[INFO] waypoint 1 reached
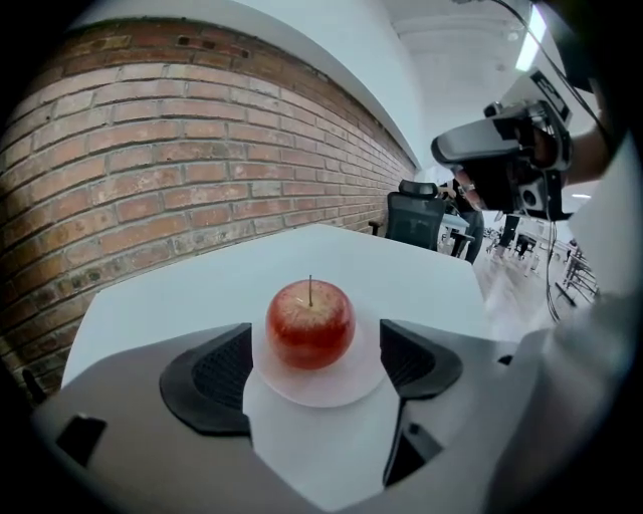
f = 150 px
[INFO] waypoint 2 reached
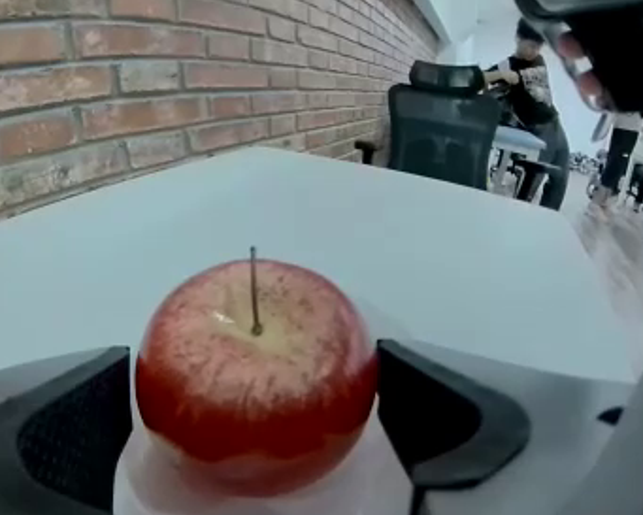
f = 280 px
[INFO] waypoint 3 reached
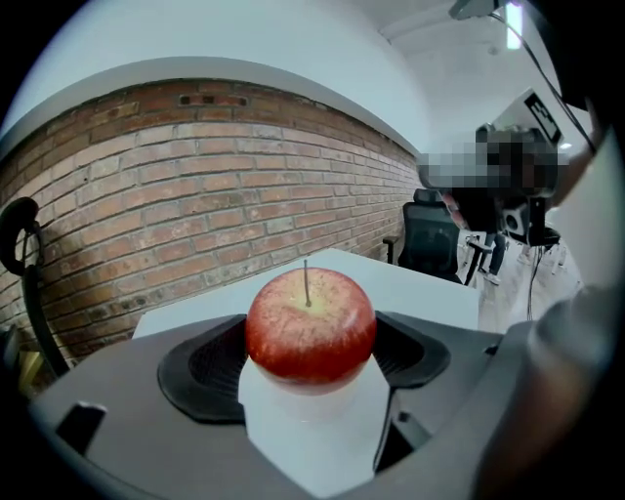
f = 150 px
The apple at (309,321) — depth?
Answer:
roughly 5.8 cm
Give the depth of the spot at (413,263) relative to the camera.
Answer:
roughly 105.8 cm
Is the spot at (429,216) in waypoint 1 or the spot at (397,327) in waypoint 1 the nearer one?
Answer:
the spot at (397,327) in waypoint 1
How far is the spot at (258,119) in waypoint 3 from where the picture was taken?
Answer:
roughly 38.4 cm
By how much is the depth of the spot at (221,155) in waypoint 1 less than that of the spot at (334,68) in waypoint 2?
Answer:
46.5 cm
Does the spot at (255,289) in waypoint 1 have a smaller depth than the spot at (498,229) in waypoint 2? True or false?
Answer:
true
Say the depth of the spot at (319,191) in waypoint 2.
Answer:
roughly 36.3 cm
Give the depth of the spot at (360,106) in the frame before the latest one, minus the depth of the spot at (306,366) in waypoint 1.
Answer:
93.1 cm
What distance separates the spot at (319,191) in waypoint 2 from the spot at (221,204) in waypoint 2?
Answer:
roughly 12.8 cm
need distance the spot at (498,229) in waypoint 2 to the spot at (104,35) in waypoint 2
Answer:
roughly 54.7 cm
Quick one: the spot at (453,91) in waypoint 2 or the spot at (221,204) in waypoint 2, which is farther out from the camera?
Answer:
the spot at (453,91) in waypoint 2
